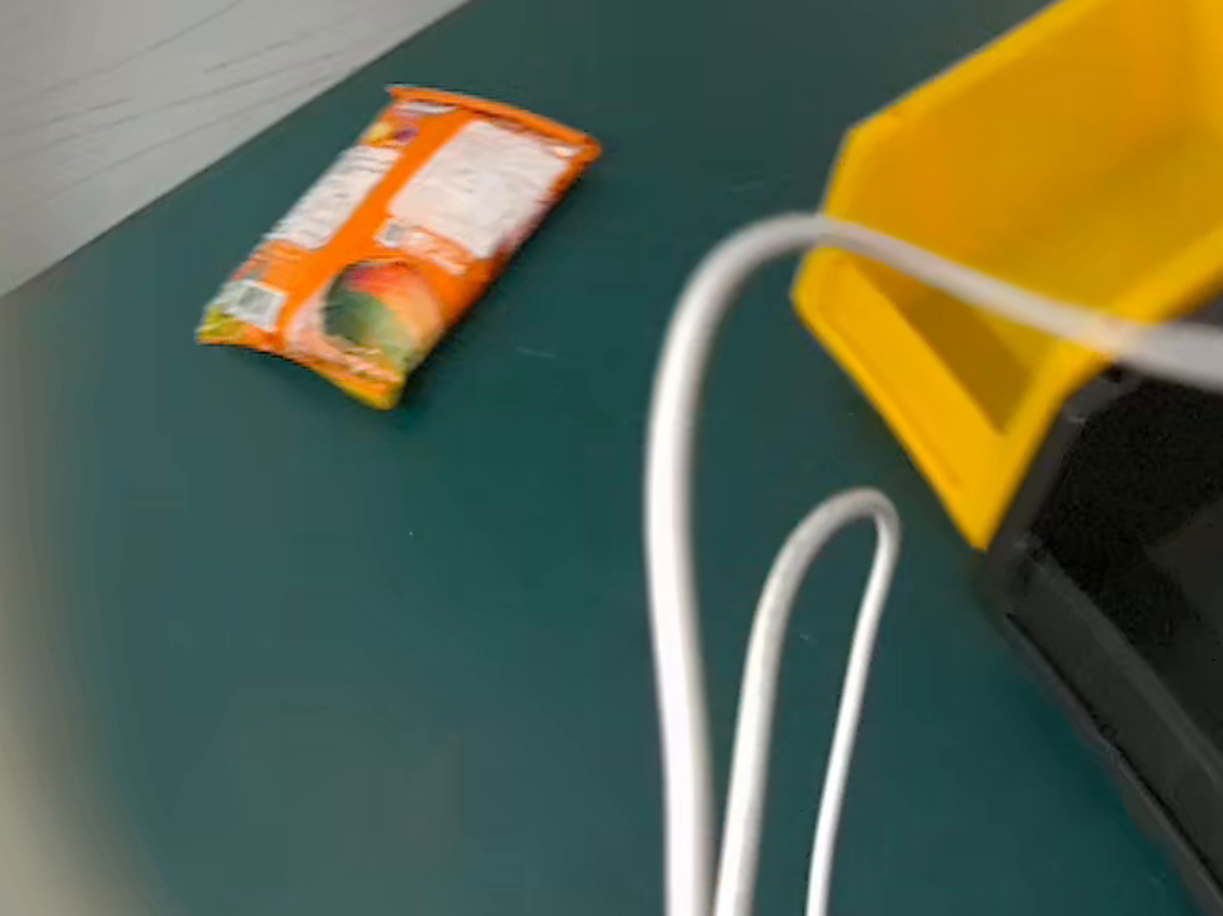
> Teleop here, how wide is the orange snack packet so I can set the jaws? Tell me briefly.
Probably around 0.154 m.
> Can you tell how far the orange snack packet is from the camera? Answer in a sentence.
The depth is 0.562 m.
